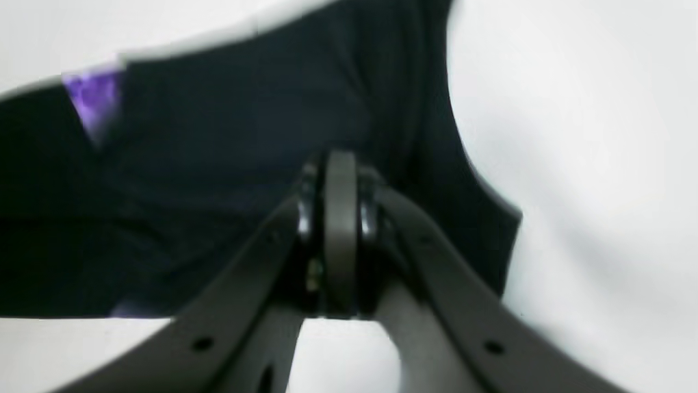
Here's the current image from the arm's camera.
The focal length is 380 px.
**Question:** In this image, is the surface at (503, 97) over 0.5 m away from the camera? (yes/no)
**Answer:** No

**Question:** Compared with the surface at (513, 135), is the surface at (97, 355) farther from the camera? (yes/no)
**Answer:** Yes

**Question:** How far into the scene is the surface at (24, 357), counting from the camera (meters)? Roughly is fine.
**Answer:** 0.31 m

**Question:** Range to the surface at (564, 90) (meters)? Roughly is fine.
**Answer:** 0.24 m

